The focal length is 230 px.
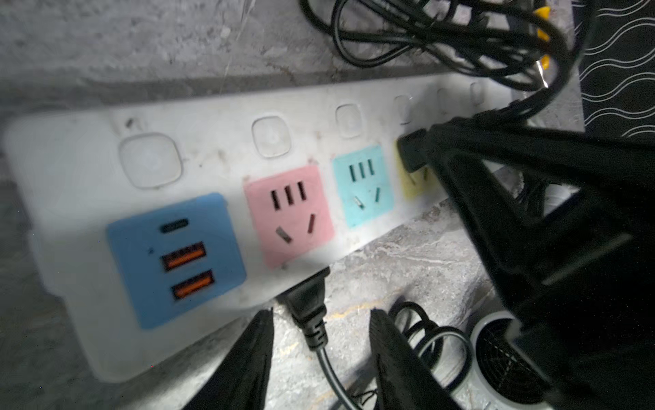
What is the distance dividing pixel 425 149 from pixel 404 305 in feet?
0.352

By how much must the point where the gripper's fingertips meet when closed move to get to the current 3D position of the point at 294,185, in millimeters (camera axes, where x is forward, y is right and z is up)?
(2, -12, 54)

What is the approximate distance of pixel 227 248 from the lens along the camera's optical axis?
83 mm

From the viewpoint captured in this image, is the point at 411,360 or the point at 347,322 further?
the point at 347,322

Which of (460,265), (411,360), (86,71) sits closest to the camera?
(411,360)

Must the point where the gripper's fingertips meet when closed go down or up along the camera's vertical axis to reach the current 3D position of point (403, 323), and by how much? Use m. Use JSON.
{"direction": "down", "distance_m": 0.040}

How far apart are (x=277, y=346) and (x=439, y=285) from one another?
0.464ft

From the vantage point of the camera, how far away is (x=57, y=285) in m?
0.063

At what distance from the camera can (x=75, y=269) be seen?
6.4 cm

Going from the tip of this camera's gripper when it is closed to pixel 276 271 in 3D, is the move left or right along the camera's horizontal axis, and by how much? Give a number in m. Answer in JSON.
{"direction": "left", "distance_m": 0.019}

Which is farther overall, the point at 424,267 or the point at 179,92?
the point at 424,267

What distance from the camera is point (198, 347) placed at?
10.4cm

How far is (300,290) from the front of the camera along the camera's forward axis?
100 millimetres

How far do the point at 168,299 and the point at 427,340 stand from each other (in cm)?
15.8

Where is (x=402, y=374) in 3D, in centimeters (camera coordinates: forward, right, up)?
(6.2, 2.2, -4.6)

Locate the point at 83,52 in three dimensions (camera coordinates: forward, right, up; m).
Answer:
(0.088, -0.092, 0.051)

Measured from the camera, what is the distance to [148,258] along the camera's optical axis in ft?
0.235

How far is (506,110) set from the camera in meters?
0.111

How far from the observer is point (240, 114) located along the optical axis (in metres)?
0.087

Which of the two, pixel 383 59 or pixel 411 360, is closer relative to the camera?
pixel 411 360

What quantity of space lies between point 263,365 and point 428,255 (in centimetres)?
15.0

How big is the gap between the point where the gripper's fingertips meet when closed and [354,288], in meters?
0.058

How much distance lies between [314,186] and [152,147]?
0.059 meters

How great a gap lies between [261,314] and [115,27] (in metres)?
0.123

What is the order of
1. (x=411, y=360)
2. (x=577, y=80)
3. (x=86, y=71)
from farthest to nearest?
(x=577, y=80), (x=86, y=71), (x=411, y=360)

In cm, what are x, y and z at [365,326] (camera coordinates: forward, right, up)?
(15.3, 2.9, -8.3)

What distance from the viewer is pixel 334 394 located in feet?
0.457
